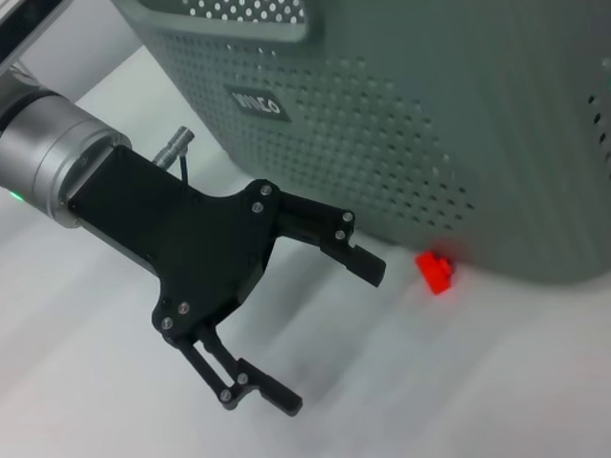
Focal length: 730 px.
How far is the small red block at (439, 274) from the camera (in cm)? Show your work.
Actual size ≈ 2.0 cm
Edge pixels: (427, 252), (447, 288)
Size in pixels = √((447 - 427)² + (288 - 252)²) = 41 px
Depth = focal length · actual size / size in pixels = 730 · 2.0 / 41 = 35.6 cm
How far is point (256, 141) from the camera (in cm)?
45.2
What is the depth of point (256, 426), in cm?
37.8
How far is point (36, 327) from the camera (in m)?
0.552
